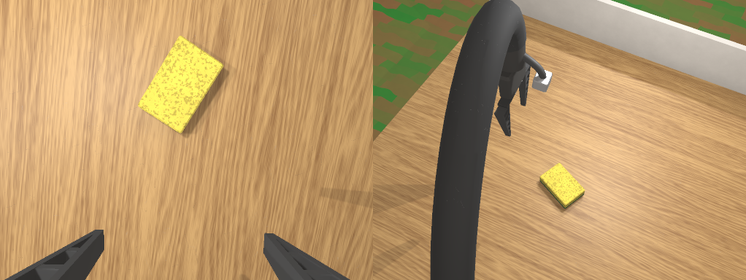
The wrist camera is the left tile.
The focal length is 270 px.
From the wrist cam's point of view, where is the sponge relative to the gripper's aim, horizontally and vertically?

Aligning the claw with the sponge in the tool frame takes 1 centimetre left and 12 centimetres up.

i need the depth for the sponge

The sponge appears at a camera distance of 35 centimetres.

